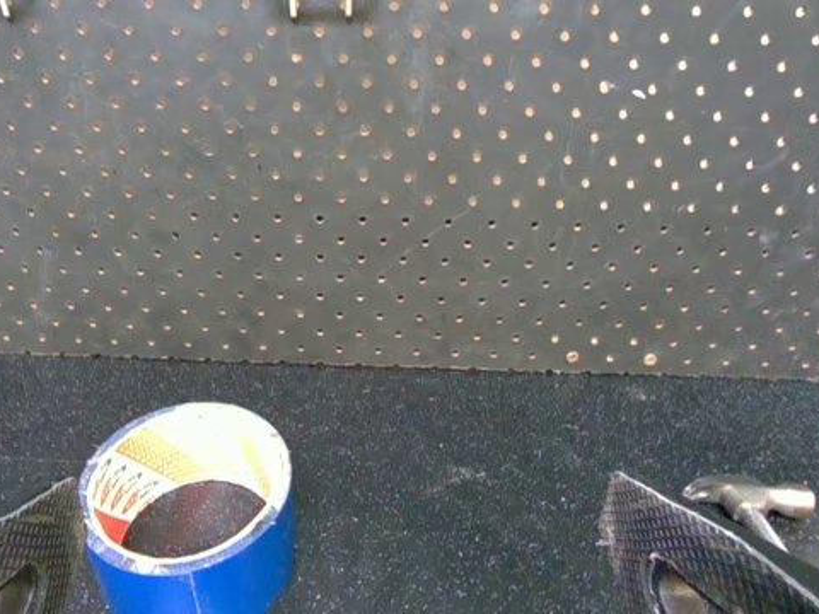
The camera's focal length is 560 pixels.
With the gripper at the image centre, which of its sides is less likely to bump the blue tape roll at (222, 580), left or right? right
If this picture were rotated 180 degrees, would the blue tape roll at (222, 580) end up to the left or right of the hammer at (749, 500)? right
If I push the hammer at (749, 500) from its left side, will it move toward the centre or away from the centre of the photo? away from the centre
